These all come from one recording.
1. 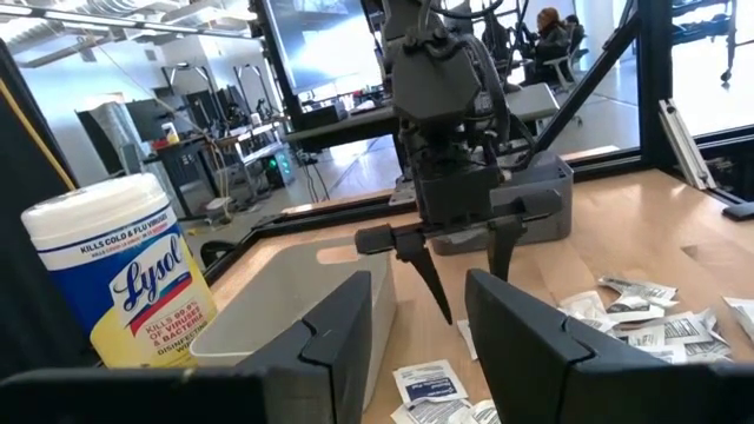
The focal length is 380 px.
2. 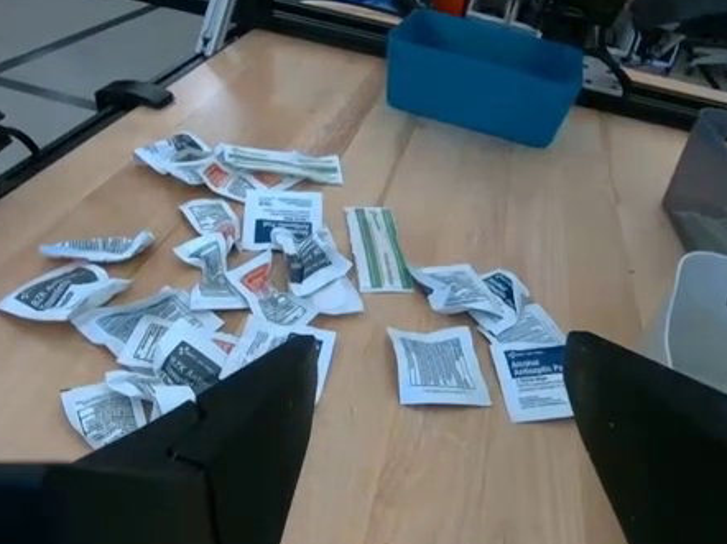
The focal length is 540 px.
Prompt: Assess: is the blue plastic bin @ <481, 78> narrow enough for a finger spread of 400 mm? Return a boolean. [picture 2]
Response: True

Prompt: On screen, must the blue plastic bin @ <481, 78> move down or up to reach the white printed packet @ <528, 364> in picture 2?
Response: Down.

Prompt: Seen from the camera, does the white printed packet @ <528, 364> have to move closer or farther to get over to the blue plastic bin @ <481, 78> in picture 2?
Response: Farther.

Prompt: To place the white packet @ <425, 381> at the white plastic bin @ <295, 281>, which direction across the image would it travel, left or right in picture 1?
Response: Left.

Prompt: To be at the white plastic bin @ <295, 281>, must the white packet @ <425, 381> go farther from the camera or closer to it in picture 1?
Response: Farther.

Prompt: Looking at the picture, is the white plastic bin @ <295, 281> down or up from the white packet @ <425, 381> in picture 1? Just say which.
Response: Up.

